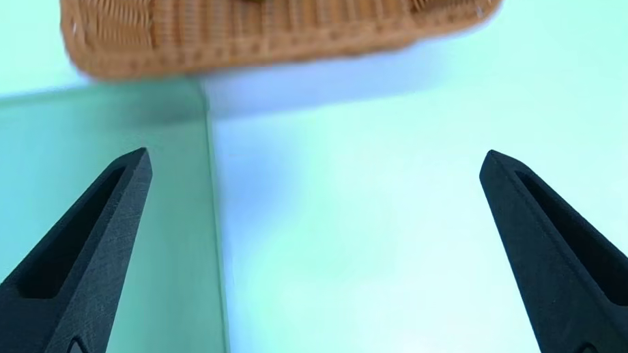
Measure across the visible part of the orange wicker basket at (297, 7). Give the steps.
True size ≈ 29.2 cm
Opposite edges: (61, 7), (495, 7)
Size in pixels = 495 - 61 = 434 px
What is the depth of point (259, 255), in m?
0.35
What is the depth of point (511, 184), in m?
0.10
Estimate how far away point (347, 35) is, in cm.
29.3
